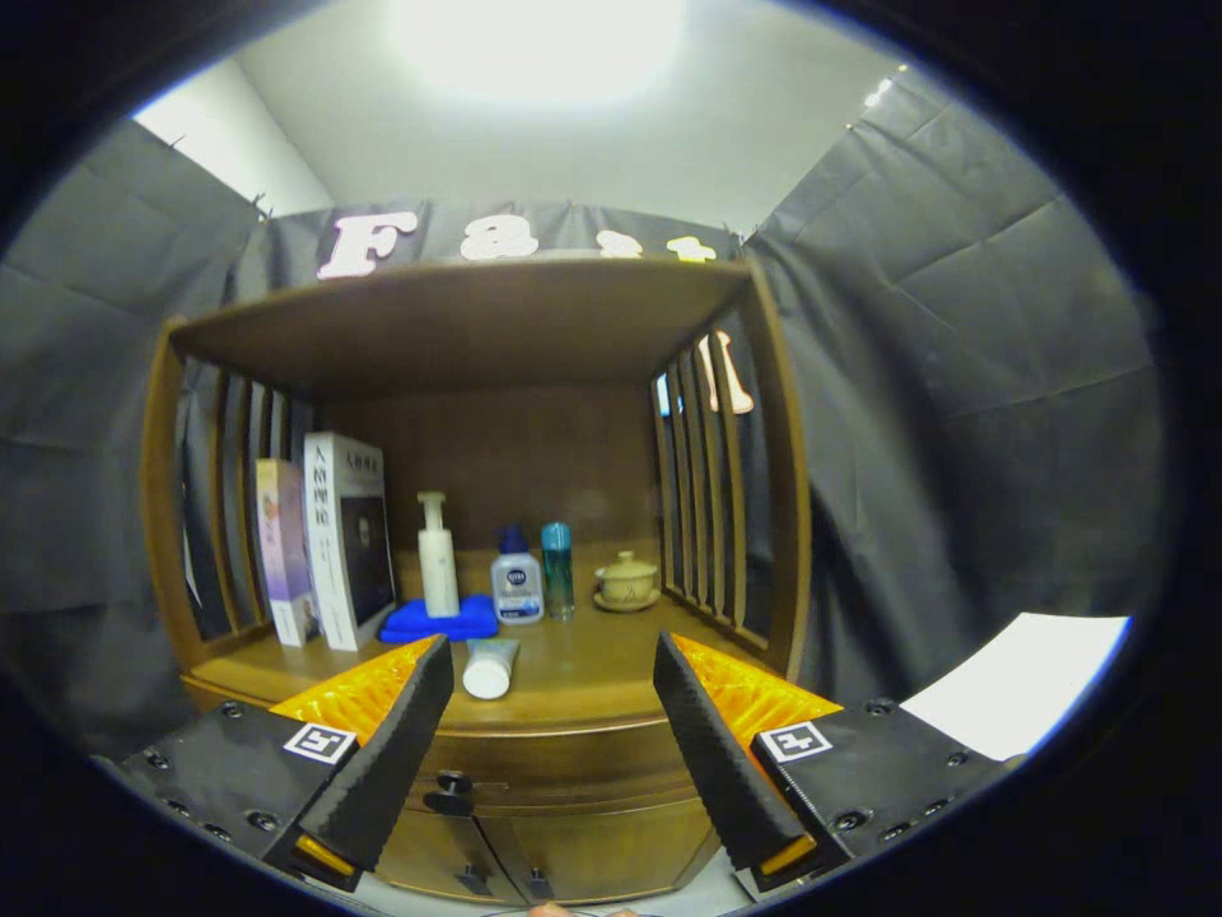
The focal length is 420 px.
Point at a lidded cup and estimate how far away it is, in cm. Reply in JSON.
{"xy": [625, 582], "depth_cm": 50.5}
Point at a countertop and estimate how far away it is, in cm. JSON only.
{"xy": [591, 668], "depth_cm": 35.5}
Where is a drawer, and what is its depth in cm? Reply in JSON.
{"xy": [551, 766], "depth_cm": 23.6}
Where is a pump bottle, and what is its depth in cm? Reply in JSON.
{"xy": [435, 553], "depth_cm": 49.2}
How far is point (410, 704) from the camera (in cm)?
9.3
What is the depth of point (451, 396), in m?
0.619
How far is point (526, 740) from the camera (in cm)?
23.8
